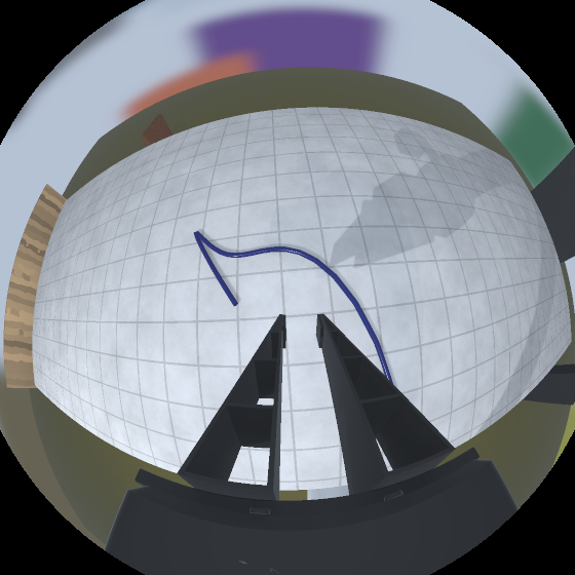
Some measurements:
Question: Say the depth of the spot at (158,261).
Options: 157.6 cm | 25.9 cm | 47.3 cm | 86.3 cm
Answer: 25.9 cm

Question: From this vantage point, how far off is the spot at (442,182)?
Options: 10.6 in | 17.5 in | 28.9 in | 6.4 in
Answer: 10.6 in

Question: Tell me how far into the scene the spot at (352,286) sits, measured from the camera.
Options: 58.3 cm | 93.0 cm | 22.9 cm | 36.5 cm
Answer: 22.9 cm

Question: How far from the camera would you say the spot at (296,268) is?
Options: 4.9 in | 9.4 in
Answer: 9.4 in

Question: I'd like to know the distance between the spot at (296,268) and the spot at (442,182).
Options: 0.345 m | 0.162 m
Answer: 0.345 m

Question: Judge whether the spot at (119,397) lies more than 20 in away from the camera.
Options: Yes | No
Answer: No

